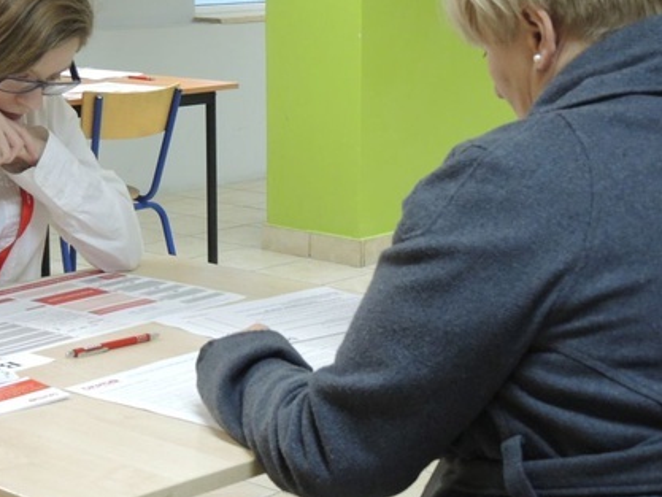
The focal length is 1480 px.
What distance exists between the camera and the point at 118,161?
22.4ft

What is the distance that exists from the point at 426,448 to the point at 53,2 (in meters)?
1.04

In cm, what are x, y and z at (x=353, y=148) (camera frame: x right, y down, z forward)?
(8, -38, 559)

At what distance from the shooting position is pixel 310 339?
1.88m

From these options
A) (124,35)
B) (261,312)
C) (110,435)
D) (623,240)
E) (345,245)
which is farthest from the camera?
(124,35)

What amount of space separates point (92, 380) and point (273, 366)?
0.27m

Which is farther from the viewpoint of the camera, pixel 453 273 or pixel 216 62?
pixel 216 62

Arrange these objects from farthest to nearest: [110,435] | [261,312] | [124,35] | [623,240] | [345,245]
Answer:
1. [124,35]
2. [345,245]
3. [261,312]
4. [110,435]
5. [623,240]

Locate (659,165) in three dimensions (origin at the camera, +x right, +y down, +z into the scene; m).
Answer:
(0.28, -0.07, 1.27)

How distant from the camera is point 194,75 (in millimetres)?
7120

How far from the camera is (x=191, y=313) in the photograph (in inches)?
79.8

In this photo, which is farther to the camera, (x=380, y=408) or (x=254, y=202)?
(x=254, y=202)

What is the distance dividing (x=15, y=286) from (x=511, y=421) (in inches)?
43.2

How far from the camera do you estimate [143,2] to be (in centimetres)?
692

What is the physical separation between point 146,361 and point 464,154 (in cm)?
65

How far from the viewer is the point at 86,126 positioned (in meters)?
4.56

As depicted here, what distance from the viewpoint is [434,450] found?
1351 mm

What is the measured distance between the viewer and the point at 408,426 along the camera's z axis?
1.32m

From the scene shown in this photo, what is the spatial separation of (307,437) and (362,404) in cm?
9

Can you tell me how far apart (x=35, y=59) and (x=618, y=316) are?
3.73ft

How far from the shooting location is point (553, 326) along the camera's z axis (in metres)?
1.27

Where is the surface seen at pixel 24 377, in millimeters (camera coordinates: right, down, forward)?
(-358, 151, 1722)

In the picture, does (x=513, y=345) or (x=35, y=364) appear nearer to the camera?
(x=513, y=345)
